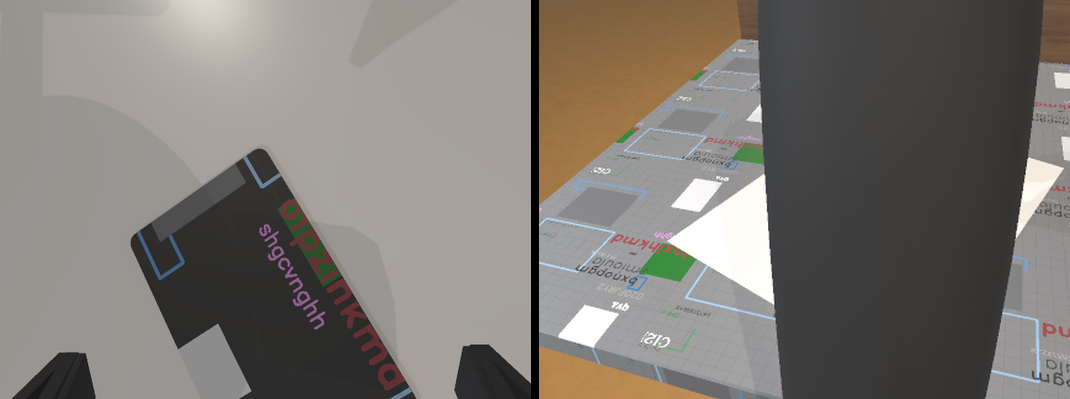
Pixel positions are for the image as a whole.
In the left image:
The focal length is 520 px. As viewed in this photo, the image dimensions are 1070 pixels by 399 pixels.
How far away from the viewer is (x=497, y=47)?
141 mm

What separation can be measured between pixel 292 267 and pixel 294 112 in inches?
1.86

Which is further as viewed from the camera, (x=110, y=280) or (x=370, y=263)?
(x=110, y=280)

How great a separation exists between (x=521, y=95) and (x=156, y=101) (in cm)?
11.4

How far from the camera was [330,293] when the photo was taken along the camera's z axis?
14.4cm

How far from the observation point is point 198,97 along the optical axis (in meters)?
0.172

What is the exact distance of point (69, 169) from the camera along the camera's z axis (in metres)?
0.184

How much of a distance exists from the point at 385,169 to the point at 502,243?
36 millimetres

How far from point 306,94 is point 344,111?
0.045 ft

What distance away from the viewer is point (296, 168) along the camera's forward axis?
0.155 m

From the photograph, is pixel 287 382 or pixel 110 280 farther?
pixel 110 280

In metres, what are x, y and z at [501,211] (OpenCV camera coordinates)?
(0.062, 0.003, 0.133)

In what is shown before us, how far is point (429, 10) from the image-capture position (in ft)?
0.492

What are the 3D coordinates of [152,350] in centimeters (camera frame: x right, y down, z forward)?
(-3.4, 4.6, 16.0)

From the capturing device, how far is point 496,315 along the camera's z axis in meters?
0.129

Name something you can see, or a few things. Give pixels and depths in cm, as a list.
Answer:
- card [266, 311]: 14.9 cm

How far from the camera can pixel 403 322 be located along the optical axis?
13.7 centimetres
